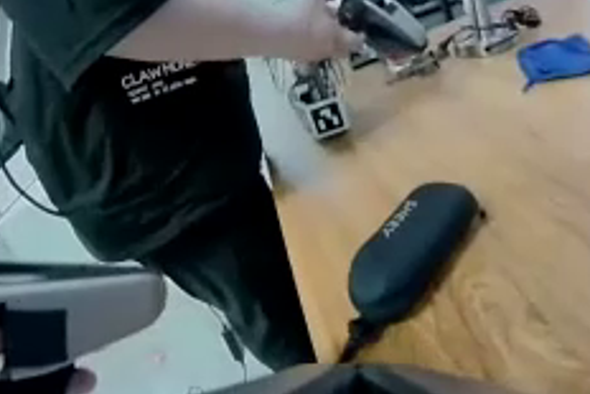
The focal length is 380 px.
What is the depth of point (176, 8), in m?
0.354
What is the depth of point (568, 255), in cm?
31.4
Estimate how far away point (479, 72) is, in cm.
71.8
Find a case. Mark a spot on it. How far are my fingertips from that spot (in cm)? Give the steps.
Where the fingertips would meet: pixel (326, 357), depth ≈ 10.7 cm
Case: pixel (405, 242), depth ≈ 33.1 cm
Forward = object depth - fingertip depth = 33.1 - 10.7 = 22.4 cm
Right of the fingertips ≈ 5.5 cm
Down from the fingertips ≈ 0.4 cm
Straight-line distance = sqrt(forward^2 + right^2 + down^2) = sqrt(22.4^2 + 5.5^2 + 0.4^2) = 23.1 cm
